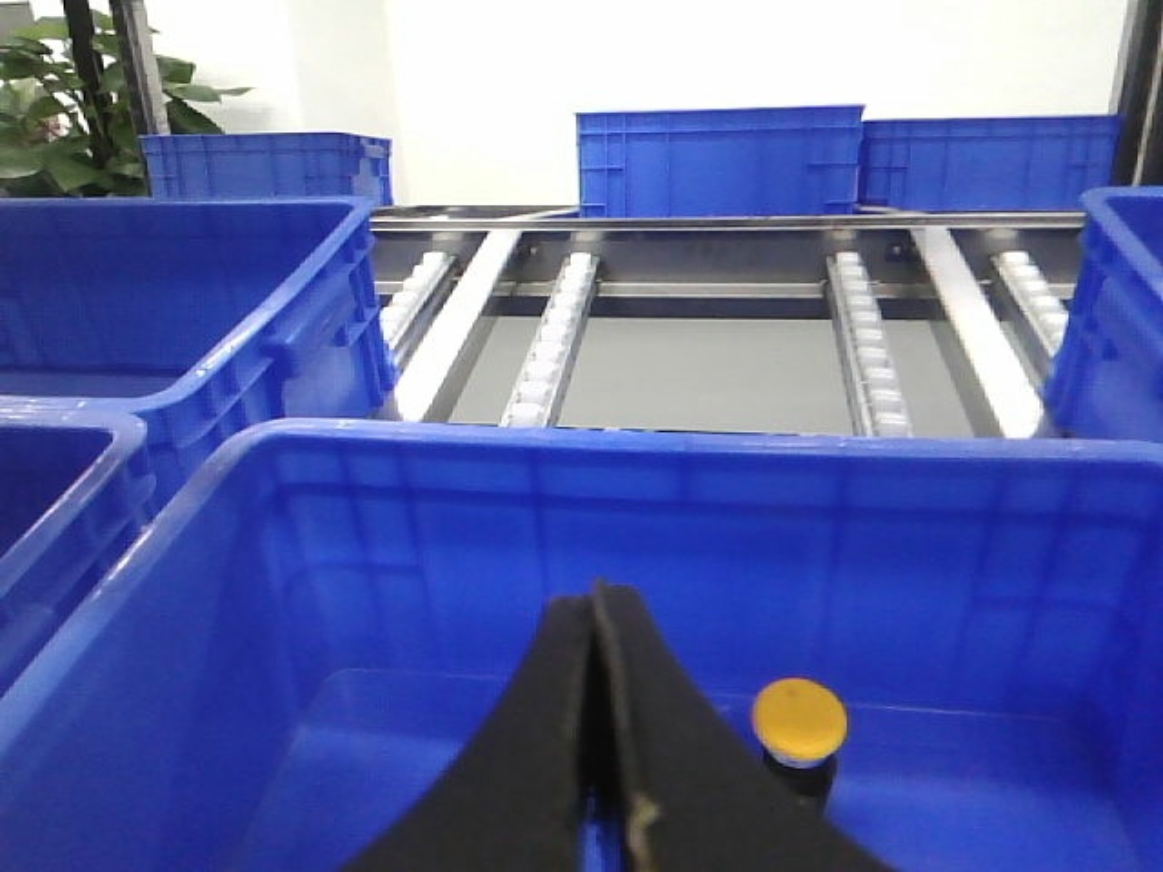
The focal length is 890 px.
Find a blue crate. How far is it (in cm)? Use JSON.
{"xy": [208, 318], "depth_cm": 78.7}
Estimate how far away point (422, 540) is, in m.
0.448
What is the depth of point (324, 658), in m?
0.492
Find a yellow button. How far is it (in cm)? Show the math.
Position in the image: (796, 716)
Endpoints: (753, 720), (845, 720)
Size in the image = 845 - 753 = 92 px
Actual size ~ 3.8 cm
Distance = focal length * actual size / size in the image = 890 * 3.8 / 92 = 36.8 cm
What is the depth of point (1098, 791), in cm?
42.1
